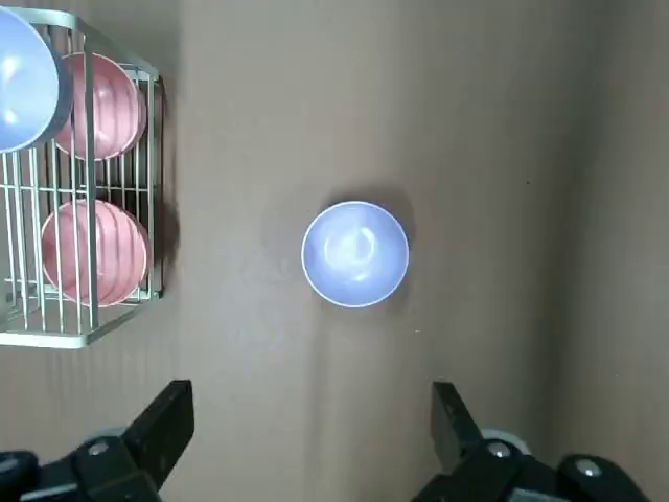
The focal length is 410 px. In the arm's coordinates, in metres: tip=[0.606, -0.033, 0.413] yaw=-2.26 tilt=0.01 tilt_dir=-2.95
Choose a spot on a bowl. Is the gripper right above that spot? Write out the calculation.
Bowl: at (355, 254)
Spot straight below the gripper: (333, 254)
Error right in the image ≈ 0.031 m
Error up in the image ≈ 0.001 m
Image right, in the arm's axes = (cos(yaw), sin(yaw)) = (cos(-2.26), sin(-2.26)) = (-0.636, -0.772)
Image up, in the arm's axes = (-sin(yaw), cos(yaw)) = (0.772, -0.636)
Move = error right × image right + error up × image up = 0.031 × (-0.636, -0.772) + 0.001 × (0.772, -0.636) = (-0.019, -0.025) m
Target = tip + move = (0.606, -0.033) + (-0.019, -0.025) = (0.587, -0.058) m
Length of the move = √((-0.019)² + (-0.025)²) = 0.031 m
Lined up (within 0.02 m)? 0.031 ≥ 0.02, so no
